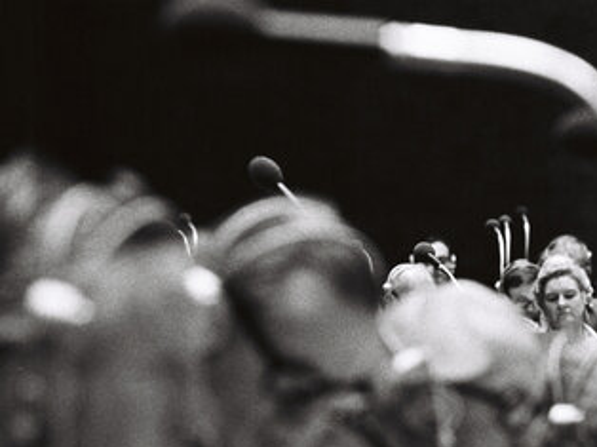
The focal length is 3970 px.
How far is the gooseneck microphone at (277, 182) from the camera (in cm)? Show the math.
Edges: (246, 171), (301, 199)
Actual size parallel to the image plane ≈ 13.3 cm
Size in pixels = √((301 - 246)² + (199 - 171)²) = 62 px
Depth = focal length × actual size / size in pixels = 3970 × 13.3 / 62 = 851.6 cm
